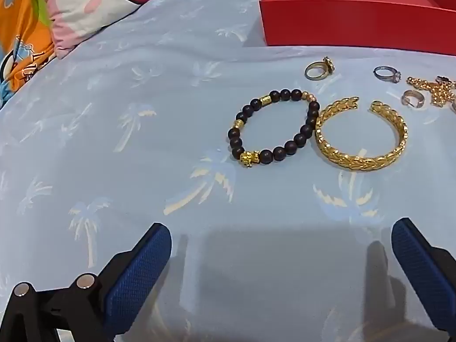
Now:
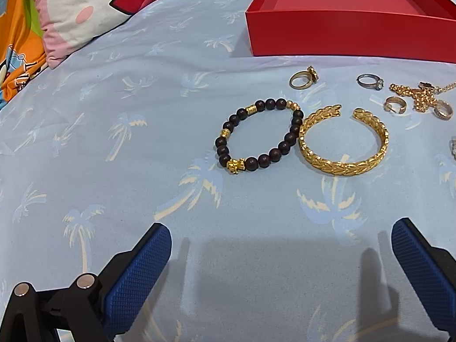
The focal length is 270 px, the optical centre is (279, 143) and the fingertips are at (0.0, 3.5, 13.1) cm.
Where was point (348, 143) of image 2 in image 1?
[366, 136]
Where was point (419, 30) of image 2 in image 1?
[435, 23]
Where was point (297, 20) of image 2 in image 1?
[313, 9]
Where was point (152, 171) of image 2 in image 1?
[161, 162]
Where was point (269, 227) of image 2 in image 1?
[284, 224]
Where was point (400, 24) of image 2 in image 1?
[415, 17]
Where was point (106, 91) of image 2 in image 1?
[114, 80]
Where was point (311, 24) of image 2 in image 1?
[328, 13]
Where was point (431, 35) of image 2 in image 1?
[446, 28]
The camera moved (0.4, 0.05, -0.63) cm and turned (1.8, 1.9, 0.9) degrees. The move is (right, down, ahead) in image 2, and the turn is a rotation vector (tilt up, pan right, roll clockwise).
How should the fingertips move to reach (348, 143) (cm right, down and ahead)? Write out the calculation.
Match in image 1: (366, 136)
Lens distortion: small
With the camera's turn undone = (366, 136) rotated by (-1.8, -1.9, -0.9) degrees = (356, 143)
Disparity in x = 356 − 348 = 8 px, too small to triangulate
Estimated depth ≈ 17.5 cm
Right of the camera = (x − centre x) × depth / focal length = (348 − 279) × 17.5 / 270 = 4.5 cm
Down from the camera = (y − centre y) × depth / focal length = (143 − 143) × 17.5 / 270 = 0.0 cm
Offset = (right, down, depth) − fingertips = (4.5, 0.0, 17.5) − (0.0, 3.5, 13.1) = (4.5, -3.5, 4.4) cm
Between the fingers? no
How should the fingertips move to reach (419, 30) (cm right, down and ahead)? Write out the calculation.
Match in image 1: (435, 23)
Lens distortion: too large to triangulate
Estimated depth ≈ 21.8 cm
Right of the camera ≈ 13.5 cm
Down from the camera ≈ -10.9 cm
Offset = (right, down, depth) − fingertips = (13.5, -10.9, 21.8) − (0.0, 3.5, 13.1) = (13.5, -14.4, 8.7) cm
Between the fingers? no
